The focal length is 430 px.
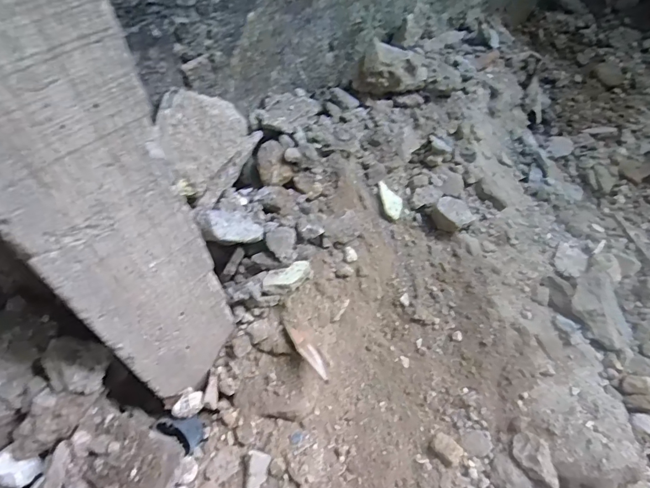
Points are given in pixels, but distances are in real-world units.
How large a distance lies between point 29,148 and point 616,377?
0.71 m

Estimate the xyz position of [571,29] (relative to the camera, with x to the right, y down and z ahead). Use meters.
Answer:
(0.628, -0.547, 1.077)

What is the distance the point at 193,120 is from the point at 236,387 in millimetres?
329

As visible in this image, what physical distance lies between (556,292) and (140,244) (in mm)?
567

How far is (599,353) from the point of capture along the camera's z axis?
61.3cm

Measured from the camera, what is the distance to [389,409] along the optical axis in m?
0.57

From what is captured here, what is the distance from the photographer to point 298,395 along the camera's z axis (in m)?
0.53

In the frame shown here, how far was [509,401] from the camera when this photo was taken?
553mm

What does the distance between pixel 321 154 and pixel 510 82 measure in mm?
445

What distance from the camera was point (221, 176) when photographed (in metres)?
0.52

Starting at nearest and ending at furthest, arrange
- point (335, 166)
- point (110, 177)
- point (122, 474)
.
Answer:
1. point (110, 177)
2. point (122, 474)
3. point (335, 166)

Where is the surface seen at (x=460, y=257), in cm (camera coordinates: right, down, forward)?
(19.6, 2.0, 61.8)

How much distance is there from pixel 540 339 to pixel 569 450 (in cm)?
14.4

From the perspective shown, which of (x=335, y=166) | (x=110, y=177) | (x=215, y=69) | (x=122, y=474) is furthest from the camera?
(x=335, y=166)

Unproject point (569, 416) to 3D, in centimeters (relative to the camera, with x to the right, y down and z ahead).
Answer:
(30.7, 21.7, 53.1)

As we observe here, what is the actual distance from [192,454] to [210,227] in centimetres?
28.7

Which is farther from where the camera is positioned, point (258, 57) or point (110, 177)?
point (258, 57)

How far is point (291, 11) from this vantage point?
1.817 feet

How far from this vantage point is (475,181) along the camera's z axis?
25.19 inches

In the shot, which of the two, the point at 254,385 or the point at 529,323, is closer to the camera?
the point at 254,385

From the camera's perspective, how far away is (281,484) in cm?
50.0

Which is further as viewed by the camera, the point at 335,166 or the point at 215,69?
the point at 335,166

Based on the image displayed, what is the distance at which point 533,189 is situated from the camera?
0.74m
